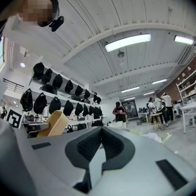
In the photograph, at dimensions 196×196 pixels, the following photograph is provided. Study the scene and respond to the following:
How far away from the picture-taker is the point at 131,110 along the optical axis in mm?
4602

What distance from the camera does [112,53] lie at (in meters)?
1.532

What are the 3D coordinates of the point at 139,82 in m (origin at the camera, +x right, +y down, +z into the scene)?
(2.752, -1.044, 3.252)

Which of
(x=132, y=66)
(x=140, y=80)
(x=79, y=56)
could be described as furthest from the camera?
(x=140, y=80)

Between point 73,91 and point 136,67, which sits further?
point 136,67

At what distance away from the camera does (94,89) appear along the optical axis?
128.88 inches

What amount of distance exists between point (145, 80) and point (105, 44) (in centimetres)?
347.9

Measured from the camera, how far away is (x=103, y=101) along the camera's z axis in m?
5.284

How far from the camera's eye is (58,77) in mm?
803

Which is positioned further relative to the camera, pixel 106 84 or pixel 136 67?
pixel 106 84

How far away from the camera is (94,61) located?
184.2 centimetres

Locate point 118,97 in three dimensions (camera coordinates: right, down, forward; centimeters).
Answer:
(172.5, -8.3, 478.5)

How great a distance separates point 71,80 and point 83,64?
1132 millimetres

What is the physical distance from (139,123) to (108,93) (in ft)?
10.778

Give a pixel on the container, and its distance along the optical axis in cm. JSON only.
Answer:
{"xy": [53, 124], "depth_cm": 24.1}

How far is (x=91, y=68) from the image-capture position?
211.6cm

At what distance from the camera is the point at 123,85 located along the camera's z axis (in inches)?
140.37

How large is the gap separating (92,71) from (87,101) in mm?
1319
